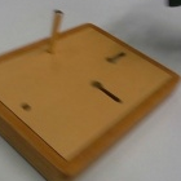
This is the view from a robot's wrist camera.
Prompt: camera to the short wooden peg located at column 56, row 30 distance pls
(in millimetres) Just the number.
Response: 252

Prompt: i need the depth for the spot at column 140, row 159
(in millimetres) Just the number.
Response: 218

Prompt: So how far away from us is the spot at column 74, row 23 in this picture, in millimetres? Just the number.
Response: 359

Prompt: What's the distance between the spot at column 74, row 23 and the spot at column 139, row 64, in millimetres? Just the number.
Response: 118

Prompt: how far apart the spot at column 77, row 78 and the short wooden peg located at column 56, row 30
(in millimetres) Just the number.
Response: 49

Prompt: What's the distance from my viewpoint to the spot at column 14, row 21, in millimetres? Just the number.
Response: 330

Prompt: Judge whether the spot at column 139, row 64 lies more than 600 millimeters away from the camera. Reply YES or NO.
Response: NO

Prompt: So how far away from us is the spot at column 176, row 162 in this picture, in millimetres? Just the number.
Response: 226

